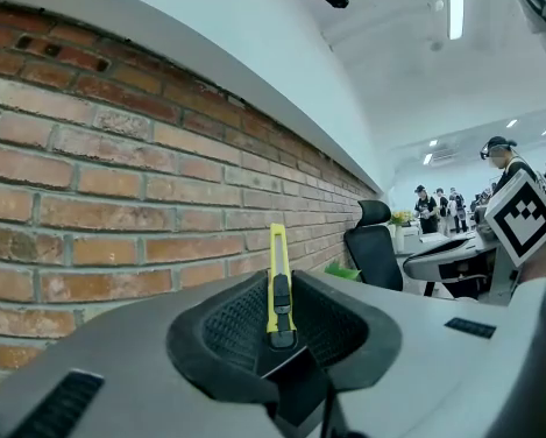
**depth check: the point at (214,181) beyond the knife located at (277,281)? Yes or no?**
yes

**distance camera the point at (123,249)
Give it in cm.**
around 26.0 centimetres

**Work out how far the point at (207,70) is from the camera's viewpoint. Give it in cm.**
around 31.7 centimetres

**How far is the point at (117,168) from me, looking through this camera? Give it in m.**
around 0.249 metres

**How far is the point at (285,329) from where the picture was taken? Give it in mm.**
around 107 millimetres

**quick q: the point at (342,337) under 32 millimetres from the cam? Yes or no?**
no

